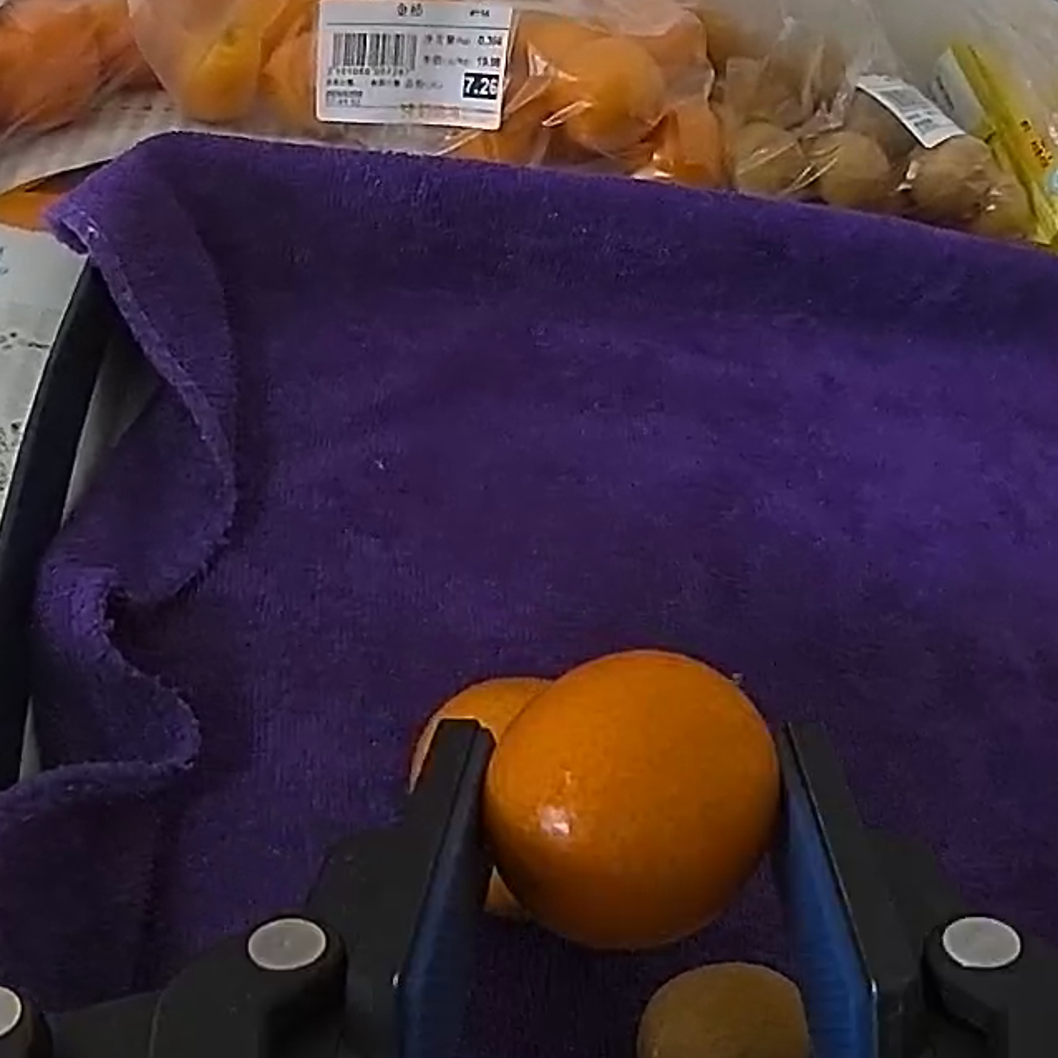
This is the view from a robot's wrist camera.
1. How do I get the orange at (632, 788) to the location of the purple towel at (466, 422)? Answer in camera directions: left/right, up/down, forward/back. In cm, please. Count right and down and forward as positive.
-3.4, -4.4, +11.1
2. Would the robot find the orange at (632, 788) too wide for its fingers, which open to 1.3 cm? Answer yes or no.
Yes.
